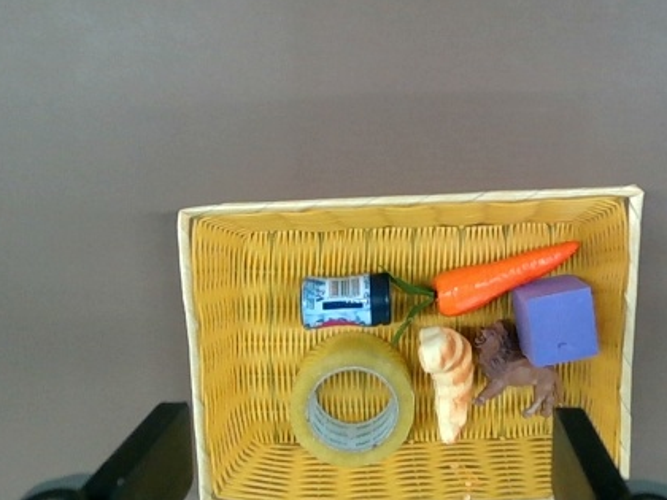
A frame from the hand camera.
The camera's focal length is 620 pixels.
Exchanging the tape at column 342, row 442 with the toy carrot at column 462, row 289, does the toy carrot at column 462, row 289 travel toward the image's left or right side?
left
Rotate the picture 90 degrees clockwise. Does the tape at column 342, row 442 end up below or above the toy carrot at column 462, row 289?
above
Would nudging the purple block at column 553, row 307 a little to the right in the camera's view make the gap between the purple block at column 553, row 307 and the gripper larger or smaller?
larger
Would a small rightward shift of the gripper, as seen by the wrist camera, take it away from or toward the purple block at column 553, row 307?
toward
